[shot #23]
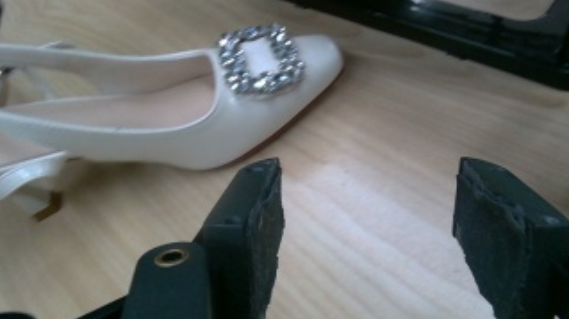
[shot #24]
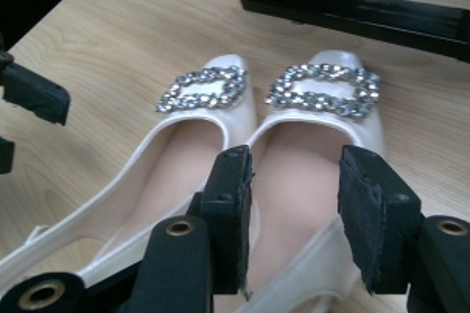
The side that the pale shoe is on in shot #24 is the right.
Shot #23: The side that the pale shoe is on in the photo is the left.
